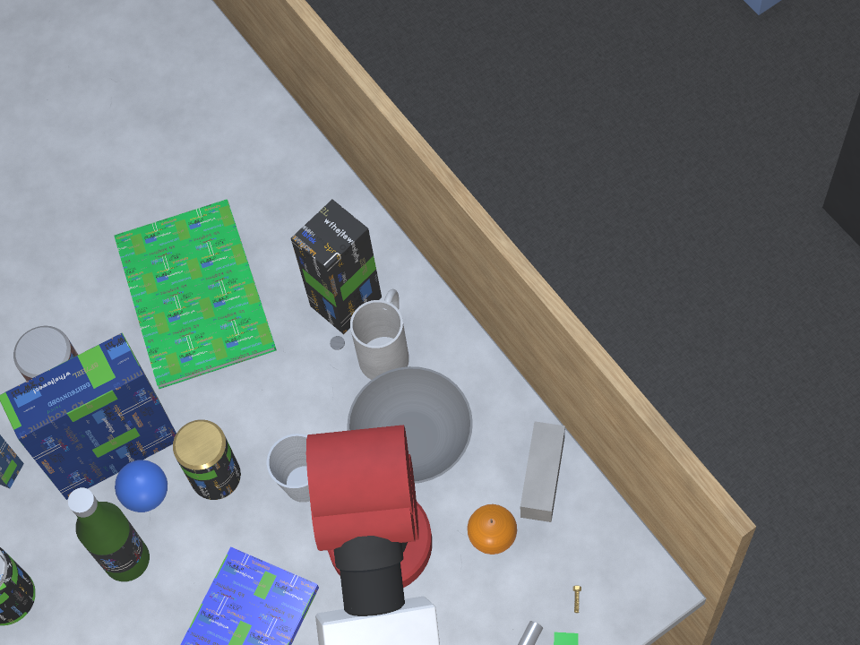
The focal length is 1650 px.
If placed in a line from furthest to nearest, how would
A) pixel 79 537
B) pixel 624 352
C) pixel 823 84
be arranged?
pixel 823 84
pixel 624 352
pixel 79 537

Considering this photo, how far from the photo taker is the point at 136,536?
2.027 metres

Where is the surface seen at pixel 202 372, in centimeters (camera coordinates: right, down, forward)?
(-30.4, 6.6, 219.3)

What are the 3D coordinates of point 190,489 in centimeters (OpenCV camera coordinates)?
(-31.0, 21.6, 212.8)

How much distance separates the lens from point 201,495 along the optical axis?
6.938ft

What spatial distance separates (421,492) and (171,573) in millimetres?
333

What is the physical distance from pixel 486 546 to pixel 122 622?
18.39 inches

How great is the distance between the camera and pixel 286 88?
2436 millimetres

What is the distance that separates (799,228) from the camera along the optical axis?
3.034m

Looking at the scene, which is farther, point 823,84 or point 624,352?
point 823,84

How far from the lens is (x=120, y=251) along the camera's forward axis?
2269 millimetres

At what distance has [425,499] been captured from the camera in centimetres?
210.4

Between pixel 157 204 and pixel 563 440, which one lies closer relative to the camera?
pixel 563 440

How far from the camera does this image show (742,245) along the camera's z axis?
302.7 centimetres

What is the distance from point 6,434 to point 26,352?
0.139 meters

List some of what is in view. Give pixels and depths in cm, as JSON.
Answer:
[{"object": "block", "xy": [542, 471], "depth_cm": 206.4}, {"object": "bowl", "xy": [422, 415], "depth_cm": 214.9}]

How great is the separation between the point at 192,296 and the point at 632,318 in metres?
1.015

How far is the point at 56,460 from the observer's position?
202.6cm
